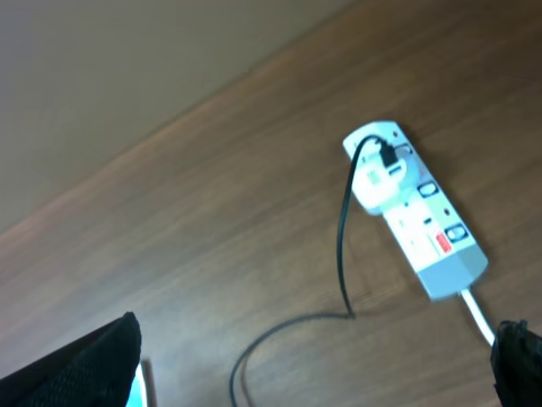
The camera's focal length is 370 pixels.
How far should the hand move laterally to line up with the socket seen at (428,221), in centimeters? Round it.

11cm right

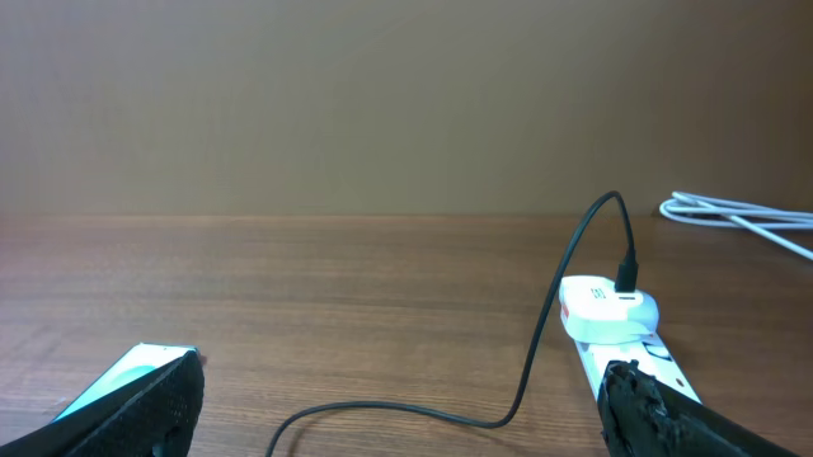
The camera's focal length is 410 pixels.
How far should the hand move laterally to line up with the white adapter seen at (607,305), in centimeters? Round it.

16cm right

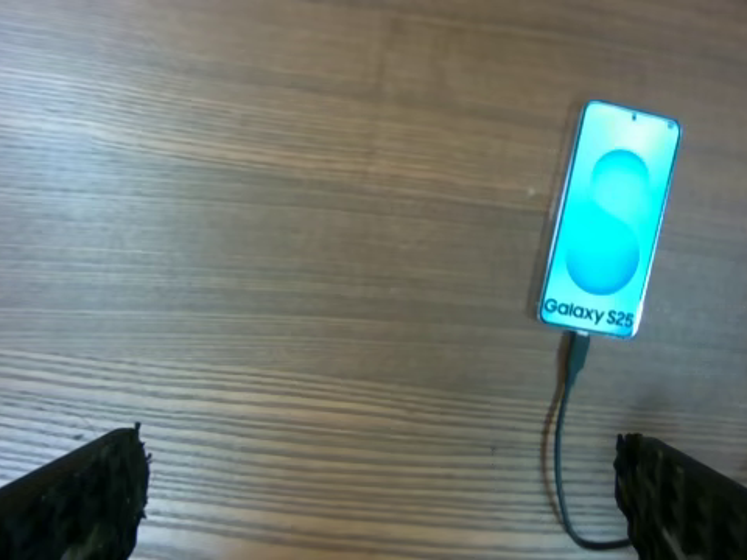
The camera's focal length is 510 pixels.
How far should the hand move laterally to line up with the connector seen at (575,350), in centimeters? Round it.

12cm right

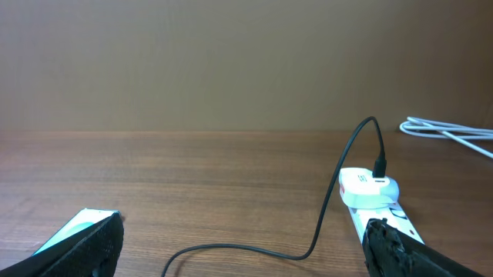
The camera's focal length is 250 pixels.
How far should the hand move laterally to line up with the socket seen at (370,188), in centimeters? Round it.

16cm right

